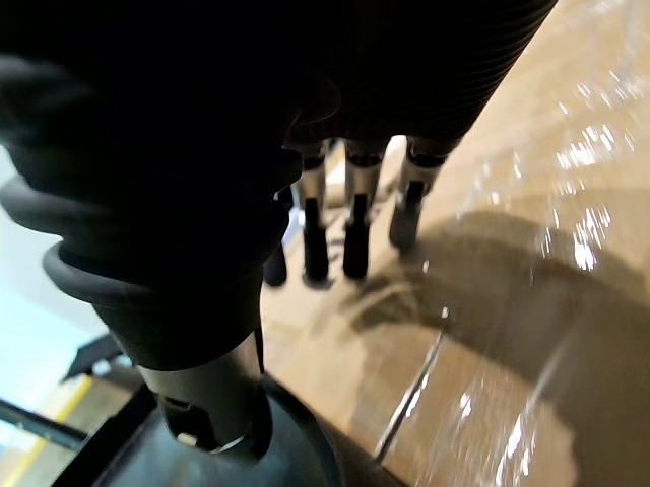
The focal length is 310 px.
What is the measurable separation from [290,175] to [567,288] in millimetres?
83

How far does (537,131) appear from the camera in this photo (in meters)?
0.122

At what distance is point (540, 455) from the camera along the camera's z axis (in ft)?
0.226

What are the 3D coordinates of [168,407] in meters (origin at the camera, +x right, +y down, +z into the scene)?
(-0.035, 0.036, 0.072)

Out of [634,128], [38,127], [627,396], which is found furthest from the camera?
[634,128]

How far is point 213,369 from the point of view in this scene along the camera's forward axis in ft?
0.228

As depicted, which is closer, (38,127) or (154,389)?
(38,127)

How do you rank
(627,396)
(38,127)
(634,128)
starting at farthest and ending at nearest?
(634,128)
(627,396)
(38,127)

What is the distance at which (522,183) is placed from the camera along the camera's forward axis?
0.375 feet

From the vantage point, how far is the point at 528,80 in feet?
0.464

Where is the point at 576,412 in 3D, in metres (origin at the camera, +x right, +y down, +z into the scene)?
(0.059, 0.036, 0.070)

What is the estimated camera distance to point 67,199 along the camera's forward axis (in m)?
0.047

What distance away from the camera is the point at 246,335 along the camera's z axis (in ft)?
0.237

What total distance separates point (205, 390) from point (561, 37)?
0.690 feet

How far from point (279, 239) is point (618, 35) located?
0.554 ft

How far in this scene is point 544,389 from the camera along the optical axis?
0.076 m

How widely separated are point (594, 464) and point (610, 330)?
31mm

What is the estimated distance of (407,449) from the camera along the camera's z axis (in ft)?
0.284

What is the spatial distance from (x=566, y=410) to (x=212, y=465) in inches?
4.04

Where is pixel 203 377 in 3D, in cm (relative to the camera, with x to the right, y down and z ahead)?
(-2.6, 2.8, 6.9)

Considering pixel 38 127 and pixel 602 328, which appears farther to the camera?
pixel 602 328

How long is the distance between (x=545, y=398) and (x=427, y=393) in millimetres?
30

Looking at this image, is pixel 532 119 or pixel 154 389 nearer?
pixel 154 389
